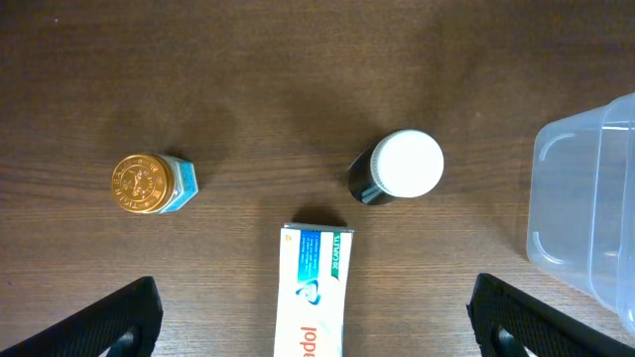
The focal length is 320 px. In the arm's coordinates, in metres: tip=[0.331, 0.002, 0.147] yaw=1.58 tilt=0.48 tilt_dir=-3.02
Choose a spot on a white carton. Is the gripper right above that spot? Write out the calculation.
White carton: pixel (314, 244)
Going straight down, the gripper lands at: (327, 233)
Error right in the picture: about -0.010 m
Error up in the picture: about -0.008 m
Picture right, in the arm's axes = (cos(yaw), sin(yaw)) = (cos(1.58), sin(1.58)) = (-0.009, 1.000)
Picture up, in the arm's axes = (-sin(yaw), cos(yaw)) = (-1.000, -0.009)
Move = error right * picture right + error up * picture up = -0.010 * (-0.009, 1.000) + (-0.008) * (-1.000, -0.009) = (0.008, -0.010) m
Target = tip + move = (0.331, 0.002) + (0.008, -0.010) = (0.339, -0.008) m
Distance to move = sqrt(0.008^2 + (-0.010)^2) = 0.013 m
Lined up (within 0.02 m)? 0.013 < 0.02, so yes
